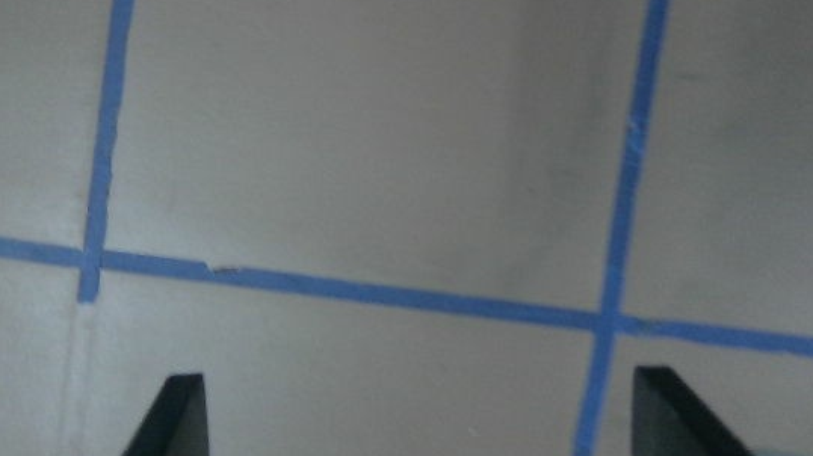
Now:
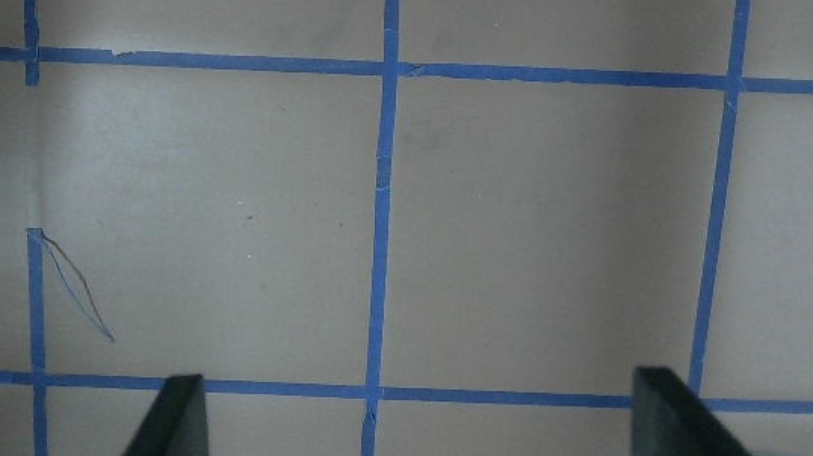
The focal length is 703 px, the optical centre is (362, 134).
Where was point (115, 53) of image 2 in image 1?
[211, 268]
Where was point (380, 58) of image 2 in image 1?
[594, 308]
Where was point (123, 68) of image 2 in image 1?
[222, 290]
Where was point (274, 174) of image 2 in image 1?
out of view
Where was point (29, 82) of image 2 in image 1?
[83, 297]
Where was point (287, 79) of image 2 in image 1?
[457, 324]
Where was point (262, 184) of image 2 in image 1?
out of view
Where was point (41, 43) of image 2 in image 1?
[106, 243]
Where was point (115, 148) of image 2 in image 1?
hidden
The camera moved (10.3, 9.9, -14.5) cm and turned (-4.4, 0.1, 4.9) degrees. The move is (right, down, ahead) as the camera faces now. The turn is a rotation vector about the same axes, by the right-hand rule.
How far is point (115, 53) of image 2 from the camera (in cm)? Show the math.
In image 1: (211, 268)
Lens distortion: small
Corrected for the turn = (211, 268) rotated by (4.4, -0.1, -4.9) degrees = (221, 225)
Shift in y = 225 - 53 = 172 px
Pixels from centre = 225 - 134 = 91 px
Depth = (focal length * move down - pixels from centre * move ahead) / shift = (703 * 9.9 - 91 * (-14.5)) / 172 = (6959.7 - (-1319.5)) / 172 = 8279.2 / 172 = 48.1 cm
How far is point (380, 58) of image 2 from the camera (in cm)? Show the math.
In image 1: (594, 308)
Lens distortion: small
Corrected for the turn = (594, 308) rotated by (4.4, -0.1, -4.9) degrees = (601, 232)
Shift in x = 601 - 380 = 221 px
Pixels from centre = 601 - 362 = 239 px
Depth = (focal length * move right - pixels from centre * move ahead) / shift = (703 * 10.3 - 239 * (-14.5)) / 221 = (7240.9 - (-3465.5)) / 221 = 10706.4 / 221 = 48.4 cm
